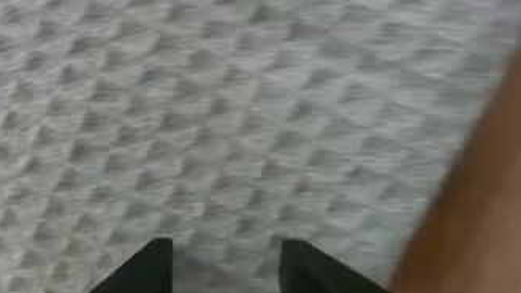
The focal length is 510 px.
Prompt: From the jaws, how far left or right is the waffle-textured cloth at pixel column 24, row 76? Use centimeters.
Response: Left by 4.1cm

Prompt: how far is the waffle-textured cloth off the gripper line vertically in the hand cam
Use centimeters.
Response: Up by 4.0cm

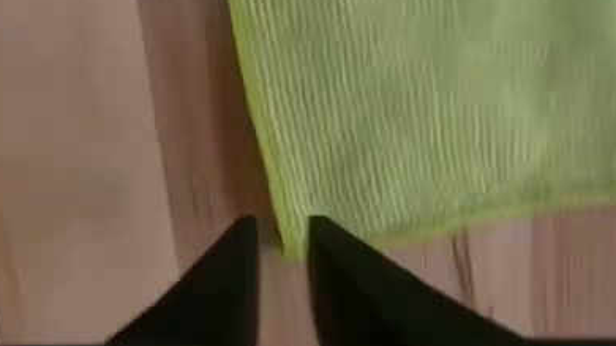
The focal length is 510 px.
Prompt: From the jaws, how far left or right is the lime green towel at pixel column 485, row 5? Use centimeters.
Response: Right by 5.3cm

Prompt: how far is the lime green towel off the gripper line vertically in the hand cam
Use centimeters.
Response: Up by 4.4cm

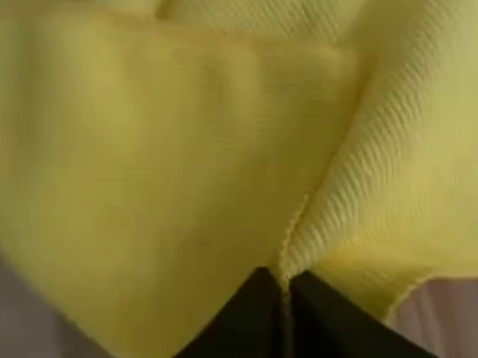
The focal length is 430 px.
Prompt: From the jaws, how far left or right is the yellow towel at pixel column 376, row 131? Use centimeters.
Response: Right by 2.4cm

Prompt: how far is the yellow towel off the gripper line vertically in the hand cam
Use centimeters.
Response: Up by 3.7cm

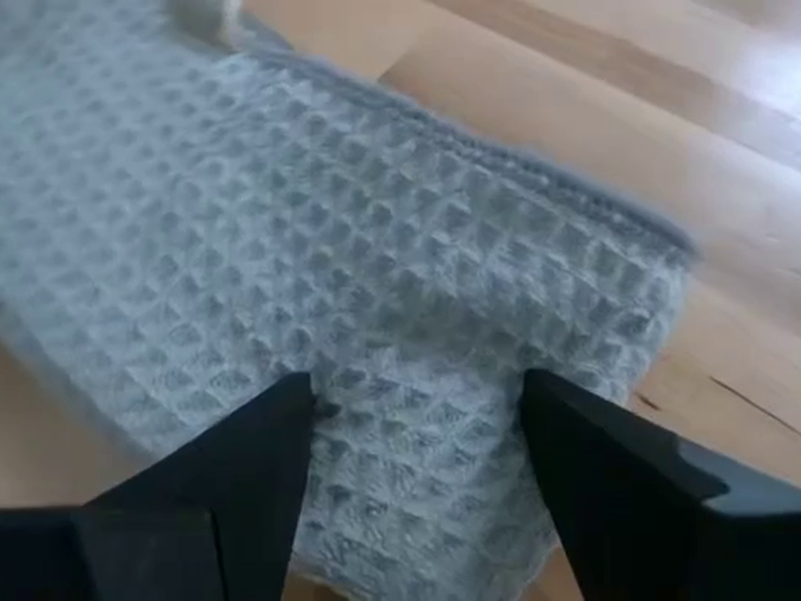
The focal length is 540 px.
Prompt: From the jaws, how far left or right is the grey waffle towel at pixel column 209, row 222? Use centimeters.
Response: Left by 5.0cm

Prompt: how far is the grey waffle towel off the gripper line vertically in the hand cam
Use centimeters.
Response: Up by 2.7cm

